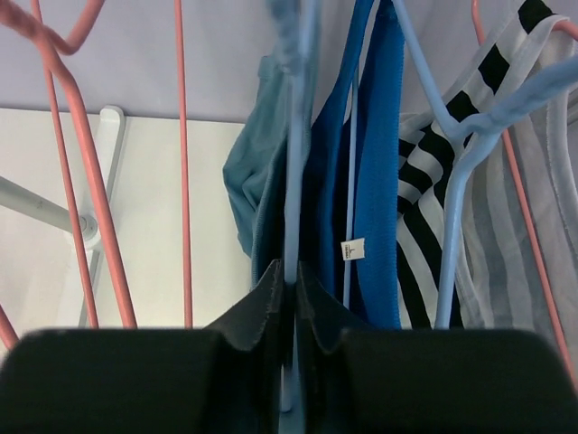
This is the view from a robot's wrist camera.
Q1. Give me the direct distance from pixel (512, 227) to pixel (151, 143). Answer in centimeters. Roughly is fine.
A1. I get 49 cm.

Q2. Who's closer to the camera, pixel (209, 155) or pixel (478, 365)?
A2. Going with pixel (478, 365).

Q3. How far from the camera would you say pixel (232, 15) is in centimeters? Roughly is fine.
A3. Somewhere near 35 cm.

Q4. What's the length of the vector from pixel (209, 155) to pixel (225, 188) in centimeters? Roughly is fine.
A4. The distance is about 6 cm.

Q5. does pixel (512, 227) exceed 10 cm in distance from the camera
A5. yes

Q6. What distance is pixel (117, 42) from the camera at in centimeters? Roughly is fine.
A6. Estimated at 40 cm.

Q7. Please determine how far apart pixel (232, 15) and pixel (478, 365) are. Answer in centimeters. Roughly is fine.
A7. That's roughly 40 cm.

